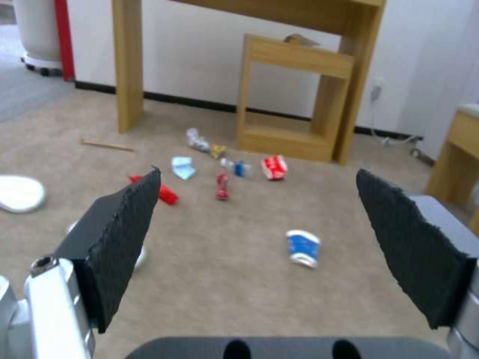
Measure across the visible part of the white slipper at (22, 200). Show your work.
Real size ≈ 12.9 cm
Endpoints: (22, 176), (22, 213)
Apparent size = 213 - 176 = 37 px
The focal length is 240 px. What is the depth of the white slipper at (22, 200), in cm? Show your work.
Depth = focal length · real size / apparent size = 240 · 12.9 / 37 = 83.7 cm
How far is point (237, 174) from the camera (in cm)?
117.7
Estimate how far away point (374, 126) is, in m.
2.107
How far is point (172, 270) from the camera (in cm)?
69.7
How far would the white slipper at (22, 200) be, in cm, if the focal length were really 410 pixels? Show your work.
Depth = focal length · real size / apparent size = 410 · 12.9 / 37 = 142.9 cm
